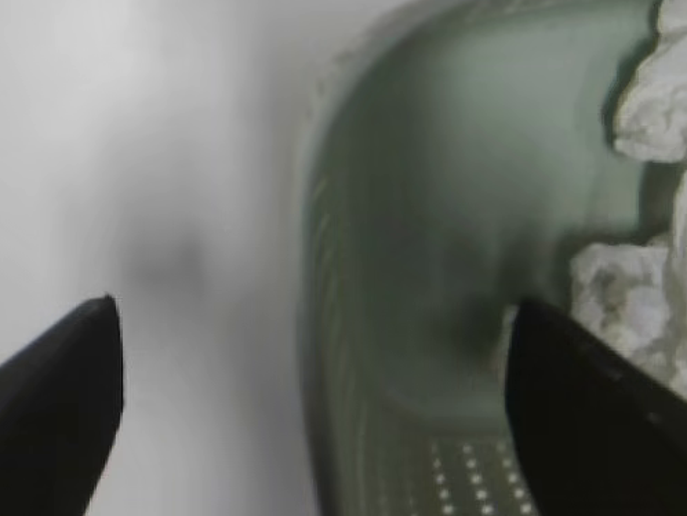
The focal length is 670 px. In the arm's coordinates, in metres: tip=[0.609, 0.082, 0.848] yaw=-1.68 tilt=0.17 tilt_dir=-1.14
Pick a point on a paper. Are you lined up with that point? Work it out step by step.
Paper: pixel (684, 233)
Where the gripper would land: (275, 223)
Offset right in the picture ≈ 0.104 m
Offset up in the picture ≈ 0.002 m
Picture right, in the arm's axes = (cos(yaw), sin(yaw)) = (cos(-1.68), sin(-1.68)) = (-0.109, -0.994)
Picture up, in the arm's axes = (-sin(yaw), cos(yaw)) = (0.994, -0.109)
Move = offset right × picture right + offset up × picture up = 0.104 × (-0.109, -0.994) + 0.002 × (0.994, -0.109) = (-0.009, -0.104) m
Goal = tip + move = (0.609, 0.082) + (-0.009, -0.104) = (0.600, -0.022) m
Length of the move = √((-0.009)² + (-0.104)²) = 0.104 m
Lined up (within 0.02 m)? 0.104 ≥ 0.02, so no
